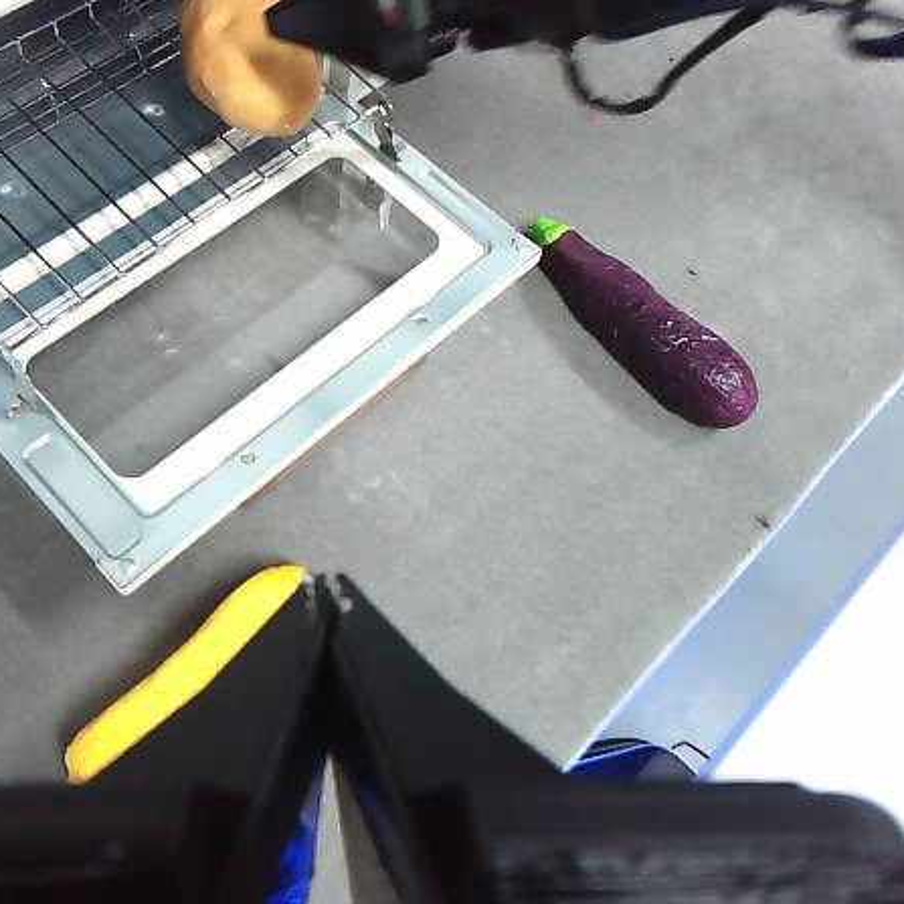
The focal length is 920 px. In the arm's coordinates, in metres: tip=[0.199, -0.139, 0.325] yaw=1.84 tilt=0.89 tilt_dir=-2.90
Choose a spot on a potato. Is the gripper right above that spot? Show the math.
Potato: pixel (249, 49)
Spot straight below the gripper: (300, 864)
Gap right in the picture ≈ -0.031 m
Gap up in the picture ≈ 0.339 m
Picture right, in the arm's axes = (cos(yaw), sin(yaw)) = (cos(1.84), sin(1.84)) = (-0.266, 0.964)
Picture up, in the arm's axes = (-sin(yaw), cos(yaw)) = (-0.964, -0.266)
Move = gap right × picture right + gap up × picture up = -0.031 × (-0.266, 0.964) + 0.339 × (-0.964, -0.266) = (-0.319, -0.120) m
Goal = tip + move = (0.199, -0.139) + (-0.319, -0.120) = (-0.120, -0.259) m
Distance to move = √((-0.319)² + (-0.120)²) = 0.341 m
Lined up (within 0.02 m)? 0.341 ≥ 0.02, so no
